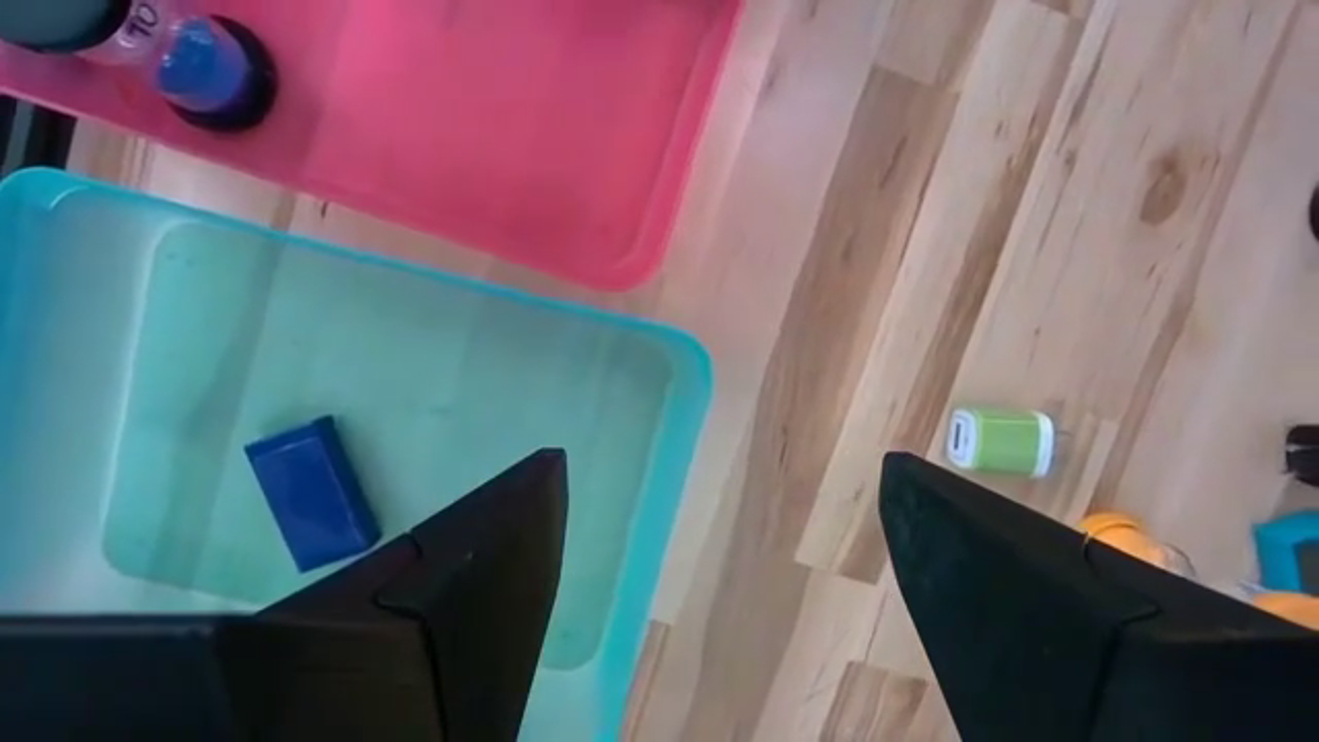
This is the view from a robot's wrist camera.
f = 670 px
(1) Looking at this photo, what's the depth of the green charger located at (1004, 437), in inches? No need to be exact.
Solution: 12 in
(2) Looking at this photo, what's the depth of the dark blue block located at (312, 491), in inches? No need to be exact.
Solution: 11 in
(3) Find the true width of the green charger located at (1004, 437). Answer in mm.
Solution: 30 mm
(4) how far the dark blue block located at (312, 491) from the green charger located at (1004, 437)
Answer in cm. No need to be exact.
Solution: 31 cm
